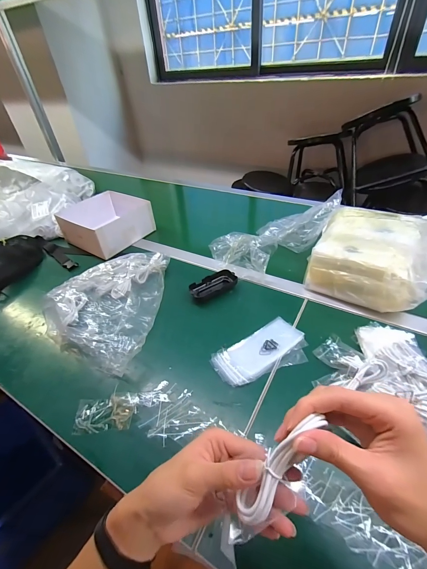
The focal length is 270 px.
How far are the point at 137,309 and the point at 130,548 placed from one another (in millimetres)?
403

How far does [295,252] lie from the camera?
2.338ft

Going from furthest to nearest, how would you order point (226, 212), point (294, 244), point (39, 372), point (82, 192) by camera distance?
1. point (226, 212)
2. point (82, 192)
3. point (294, 244)
4. point (39, 372)

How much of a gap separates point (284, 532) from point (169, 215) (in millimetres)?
2567

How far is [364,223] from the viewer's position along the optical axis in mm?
562

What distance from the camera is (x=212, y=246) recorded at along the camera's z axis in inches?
27.83

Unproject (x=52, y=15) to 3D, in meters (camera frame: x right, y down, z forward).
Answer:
(-0.817, -1.372, 1.368)

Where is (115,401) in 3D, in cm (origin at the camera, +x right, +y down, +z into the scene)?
(-15.8, 18.7, 43.1)

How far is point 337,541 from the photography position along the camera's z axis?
0.287m

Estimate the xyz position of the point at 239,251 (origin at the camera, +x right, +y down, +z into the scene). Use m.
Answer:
(0.059, -0.076, 0.620)

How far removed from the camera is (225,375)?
0.450 meters

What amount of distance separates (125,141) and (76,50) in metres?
0.618

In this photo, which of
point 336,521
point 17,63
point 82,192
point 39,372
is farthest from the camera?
point 17,63

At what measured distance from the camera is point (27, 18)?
1.321 m

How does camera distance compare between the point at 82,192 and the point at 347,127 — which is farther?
the point at 347,127

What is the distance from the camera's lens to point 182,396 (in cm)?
43.7

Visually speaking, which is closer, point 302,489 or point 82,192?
point 302,489

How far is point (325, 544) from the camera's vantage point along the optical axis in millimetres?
292

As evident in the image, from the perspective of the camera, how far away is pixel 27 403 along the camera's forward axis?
1.467 feet

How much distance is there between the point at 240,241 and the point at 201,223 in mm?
2044

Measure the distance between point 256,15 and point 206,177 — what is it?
1.097m

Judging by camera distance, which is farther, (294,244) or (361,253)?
(294,244)

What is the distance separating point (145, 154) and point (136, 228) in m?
1.724
